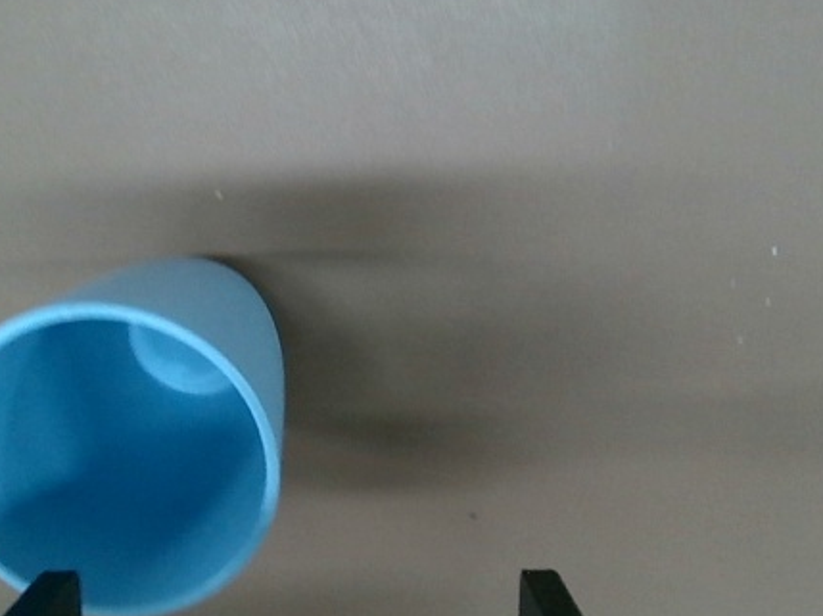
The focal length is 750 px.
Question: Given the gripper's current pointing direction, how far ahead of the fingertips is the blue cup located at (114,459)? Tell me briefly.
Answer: Looks like 0.079 m.

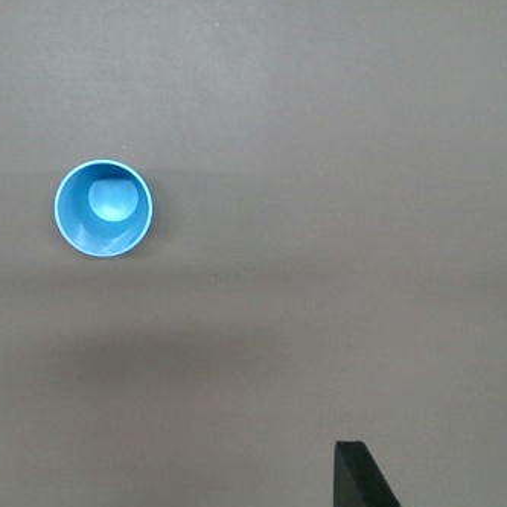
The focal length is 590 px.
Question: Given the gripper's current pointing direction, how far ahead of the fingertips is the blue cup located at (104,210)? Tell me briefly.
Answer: Looks like 0.419 m.

